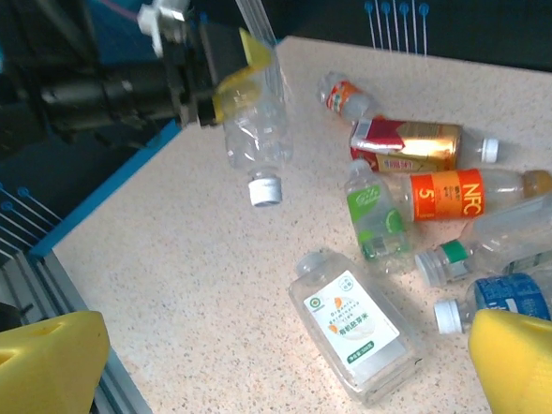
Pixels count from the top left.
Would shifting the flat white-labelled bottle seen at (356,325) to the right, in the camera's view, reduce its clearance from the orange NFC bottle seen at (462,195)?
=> yes
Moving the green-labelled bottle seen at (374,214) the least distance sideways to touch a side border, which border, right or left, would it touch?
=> right
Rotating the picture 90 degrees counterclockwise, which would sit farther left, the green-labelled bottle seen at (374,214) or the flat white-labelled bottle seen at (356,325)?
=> the green-labelled bottle
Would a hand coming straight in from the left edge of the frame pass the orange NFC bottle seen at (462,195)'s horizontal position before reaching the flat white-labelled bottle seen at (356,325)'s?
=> no
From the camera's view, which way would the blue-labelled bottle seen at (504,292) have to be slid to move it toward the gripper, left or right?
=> left
